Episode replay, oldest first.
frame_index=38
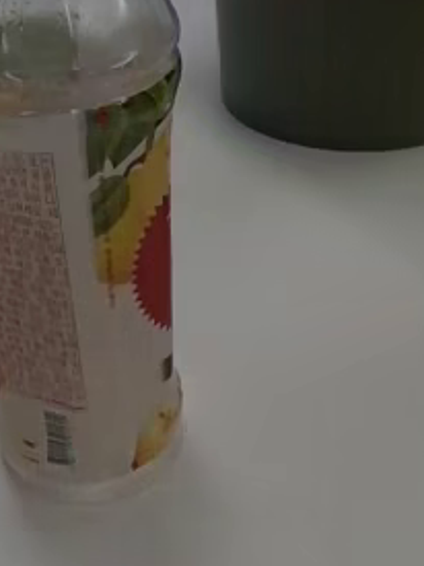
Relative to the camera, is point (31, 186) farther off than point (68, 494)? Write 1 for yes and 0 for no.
0

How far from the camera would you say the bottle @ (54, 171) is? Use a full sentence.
Looking through the camera, the bottle @ (54, 171) is about 19.6 cm away.

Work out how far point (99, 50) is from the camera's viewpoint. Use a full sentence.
The distance from the camera to point (99, 50) is 18.8 cm.

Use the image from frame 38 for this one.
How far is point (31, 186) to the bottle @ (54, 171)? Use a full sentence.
The bottle @ (54, 171) lies at a distance from point (31, 186) of about 0.7 cm.

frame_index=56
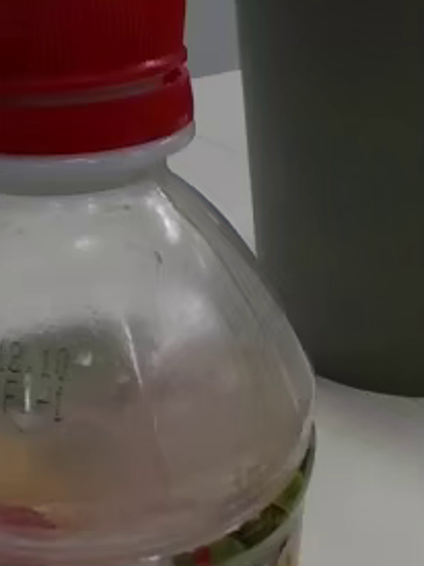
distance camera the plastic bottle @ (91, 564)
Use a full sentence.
The plastic bottle @ (91, 564) has a depth from the camera of 9.6 cm.

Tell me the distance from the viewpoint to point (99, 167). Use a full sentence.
From the lens, point (99, 167) is about 9.6 cm away.

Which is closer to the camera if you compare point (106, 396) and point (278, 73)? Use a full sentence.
Of point (278, 73) and point (106, 396), the one nearer the lens is point (106, 396).

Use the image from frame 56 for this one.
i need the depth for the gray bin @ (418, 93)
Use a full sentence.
The gray bin @ (418, 93) lies at roughly 32.1 cm from the camera.

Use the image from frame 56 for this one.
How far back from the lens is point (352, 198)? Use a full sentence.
Point (352, 198) sits 35.1 cm from the camera.

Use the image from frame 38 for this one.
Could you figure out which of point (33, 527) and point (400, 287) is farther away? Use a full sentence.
Of the pair point (33, 527) and point (400, 287), the one farther out is point (400, 287).

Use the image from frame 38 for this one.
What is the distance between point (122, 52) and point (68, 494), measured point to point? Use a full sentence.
distance from point (122, 52) to point (68, 494) is roughly 14.4 cm

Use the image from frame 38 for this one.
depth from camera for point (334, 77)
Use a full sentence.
The estimated depth of point (334, 77) from the camera is 45.3 cm.

